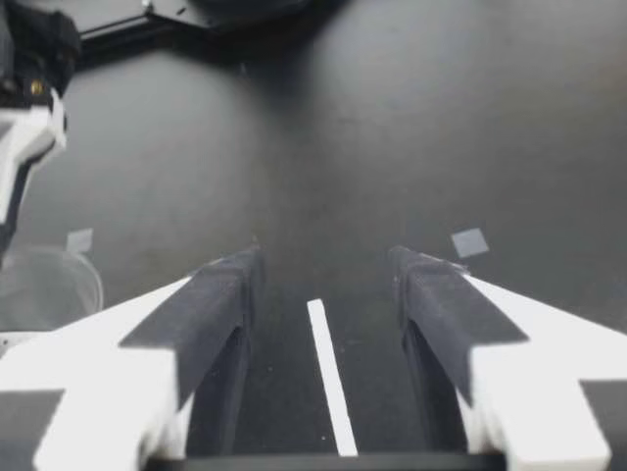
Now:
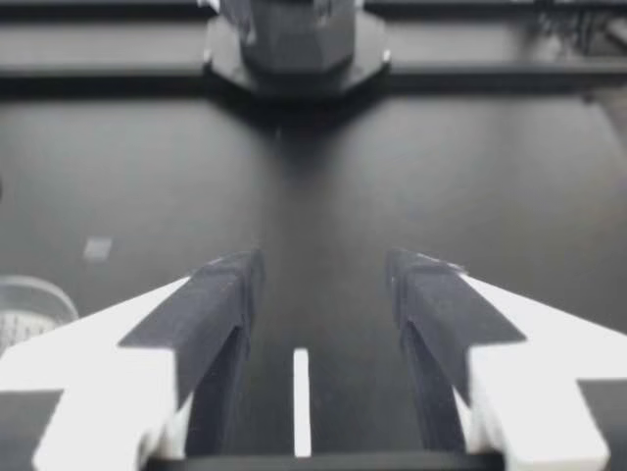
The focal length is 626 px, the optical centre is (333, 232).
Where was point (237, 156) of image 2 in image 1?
[204, 105]
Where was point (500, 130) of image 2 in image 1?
[484, 3]
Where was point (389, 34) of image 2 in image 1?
out of view
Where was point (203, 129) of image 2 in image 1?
[162, 83]
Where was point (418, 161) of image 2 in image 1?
[401, 61]
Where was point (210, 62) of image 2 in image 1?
[150, 5]
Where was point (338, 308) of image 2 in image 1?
[345, 247]
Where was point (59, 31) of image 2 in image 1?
out of view
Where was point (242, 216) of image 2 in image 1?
[223, 170]
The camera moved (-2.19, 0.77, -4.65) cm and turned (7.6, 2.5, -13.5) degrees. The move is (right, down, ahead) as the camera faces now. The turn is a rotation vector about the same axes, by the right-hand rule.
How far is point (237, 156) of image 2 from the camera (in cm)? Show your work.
In image 1: (204, 105)
Lens distortion: small
Without the rotation = (204, 105) rotated by (-7.6, -2.5, 13.5) degrees = (202, 159)
Parallax in x = 202 - 237 = -35 px
Pixels from centre = 202 - 333 = -131 px
Depth = (focal length * move right - pixels from centre * move ahead) / parallax = (626 * (-2.19) - (-131) * (-4.65)) / (-35) = (-1370.94 - 609.15) / (-35) = -1980.09 / (-35) = 56.6 cm
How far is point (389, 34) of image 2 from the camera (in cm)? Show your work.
In image 1: out of view, so can't triangulate
Depth ~ 72.2 cm
